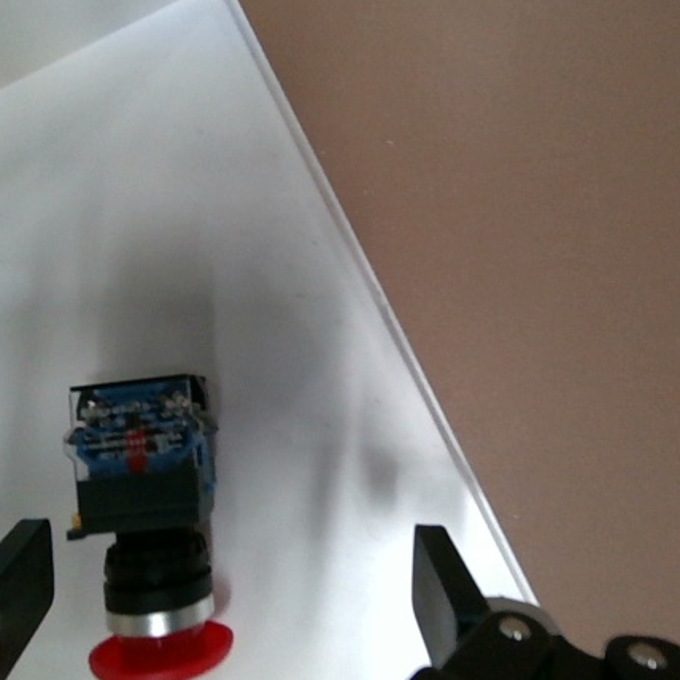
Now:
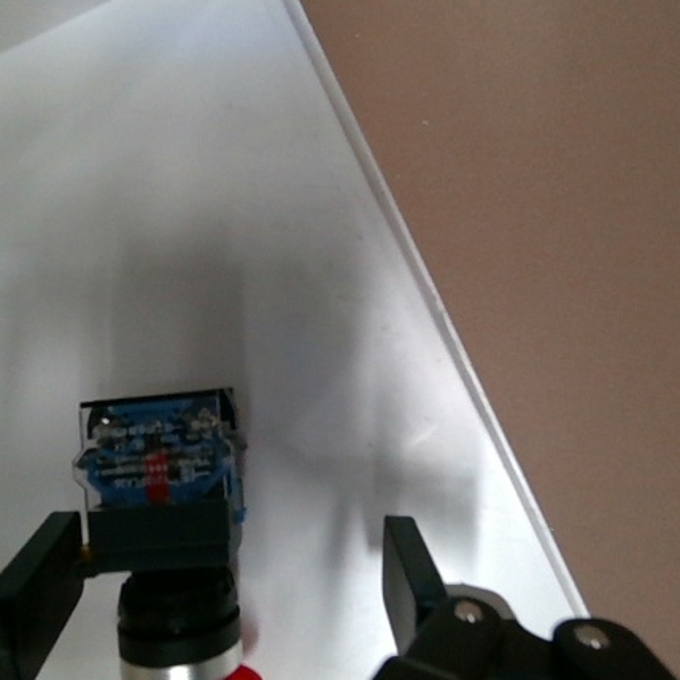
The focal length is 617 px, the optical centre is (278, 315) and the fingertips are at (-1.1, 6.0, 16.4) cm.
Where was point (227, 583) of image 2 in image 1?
[200, 545]
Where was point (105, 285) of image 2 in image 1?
[91, 288]
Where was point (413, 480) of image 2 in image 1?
[367, 456]
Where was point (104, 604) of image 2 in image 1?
[93, 564]
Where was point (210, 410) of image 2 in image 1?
[182, 392]
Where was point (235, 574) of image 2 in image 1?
[208, 538]
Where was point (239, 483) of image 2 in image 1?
[210, 460]
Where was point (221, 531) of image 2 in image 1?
[191, 496]
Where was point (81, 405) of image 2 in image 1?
[71, 390]
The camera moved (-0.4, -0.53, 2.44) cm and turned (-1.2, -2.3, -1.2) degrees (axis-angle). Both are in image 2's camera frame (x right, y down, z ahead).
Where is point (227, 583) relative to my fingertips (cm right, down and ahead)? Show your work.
Match in image 1: (200, 545)
Lens distortion: small
Corrected for the turn = (200, 545) rotated by (1.2, 2.3, 1.2) degrees = (221, 528)
Shift in y = 528 - 583 = -55 px
Pixels from centre = 528 - 315 = 213 px
Depth = (focal length × move down - pixels from centre × move ahead) / shift = (617 × (-0.53) - 213 × 2.44) / (-55) = (-327.01 - 519.72) / (-55) = -846.73 / (-55) = 15.4 cm
Right of the camera = (x - centre x) × depth / focal length = (227 - 278) × 15.4 / 617 = -1.3 cm
Down from the camera = (y - centre y) × depth / focal length = (583 - 315) × 15.4 / 617 = 6.7 cm
Offset = (right, down, depth) - fingertips = (-1.3, 6.7, 15.4) - (-1.1, 6.0, 16.4) = (-0.2, 0.7, -1.0) cm
If I closed now, would that point be between the fingertips? yes
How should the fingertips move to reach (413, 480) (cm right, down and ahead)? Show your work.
Match in image 1: (367, 456)
Lens distortion: small
Corrected for the turn = (367, 456) rotated by (1.2, 2.3, 1.2) degrees = (389, 445)
Shift in y = 445 - 480 = -35 px
Pixels from centre = 445 - 315 = 130 px
Depth = (focal length × move down - pixels from centre × move ahead) / shift = (617 × (-0.53) - 130 × 2.44) / (-35) = (-327.01 - 317.2) / (-35) = -644.21 / (-35) = 18.4 cm
Right of the camera = (x - centre x) × depth / focal length = (413 - 278) × 18.4 / 617 = 4.0 cm
Down from the camera = (y - centre y) × depth / focal length = (480 - 315) × 18.4 / 617 = 4.9 cm
Offset = (right, down, depth) - fingertips = (4.0, 4.9, 18.4) - (-1.1, 6.0, 16.4) = (5.1, -1.1, 2.0) cm
If I closed now, would that point be between the fingertips? no
